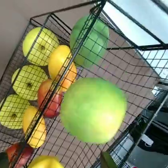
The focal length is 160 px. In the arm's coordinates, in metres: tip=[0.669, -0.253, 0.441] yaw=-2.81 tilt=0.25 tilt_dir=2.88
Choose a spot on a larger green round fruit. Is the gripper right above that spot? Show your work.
Larger green round fruit: at (91, 108)
Where the gripper would land: (41, 98)
Offset right in the image ≈ 0.054 m
Offset up in the image ≈ 0.028 m (as if seen from straight overhead; perspective puts the point's pixel below the landing spot)
Image right, in the arm's axes = (cos(yaw), sin(yaw)) = (cos(-2.81), sin(-2.81)) = (-0.946, -0.326)
Image up, in the arm's axes = (-sin(yaw), cos(yaw)) = (0.326, -0.946)
Move = offset right × image right + offset up × image up = 0.054 × (-0.946, -0.326) + 0.028 × (0.326, -0.946) = (-0.042, -0.044) m
Target = tip + move = (0.669, -0.253) + (-0.042, -0.044) = (0.627, -0.297) m
Distance to move = √((-0.042)² + (-0.044)²) = 0.061 m
Lined up (within 0.02 m)? 0.061 ≥ 0.02, so no
